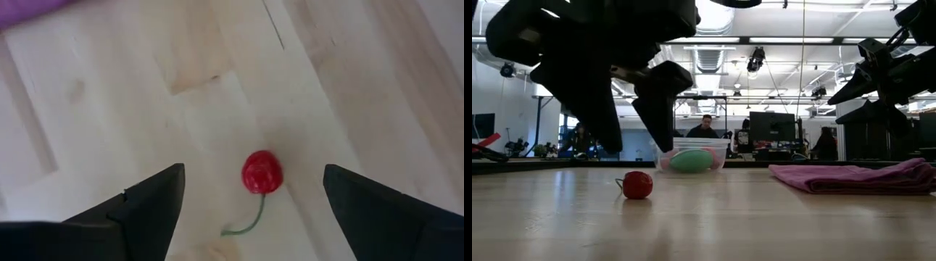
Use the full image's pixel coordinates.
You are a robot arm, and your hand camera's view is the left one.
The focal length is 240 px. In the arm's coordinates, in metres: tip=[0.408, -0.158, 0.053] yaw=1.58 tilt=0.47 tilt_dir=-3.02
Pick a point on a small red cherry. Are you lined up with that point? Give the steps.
Small red cherry: at (261, 173)
Going straight down, the gripper lands at: (254, 171)
Gap right in the image: about 0.004 m
Gap up in the image: about 0.000 m
Image right, in the arm's axes = (cos(yaw), sin(yaw)) = (cos(1.58), sin(1.58)) = (-0.009, 1.000)
Image up, in the arm's axes = (-sin(yaw), cos(yaw)) = (-1.000, -0.009)
Move = gap right * image right + gap up * image up = 0.004 * (-0.009, 1.000) + 0.000 * (-1.000, -0.009) = (0.000, 0.004) m
Target = tip + move = (0.408, -0.158) + (0.000, 0.004) = (0.408, -0.154) m
Distance to move = sqrt(0.000^2 + 0.004^2) = 0.004 m
Lined up (within 0.02 m)? 0.004 < 0.02, so yes
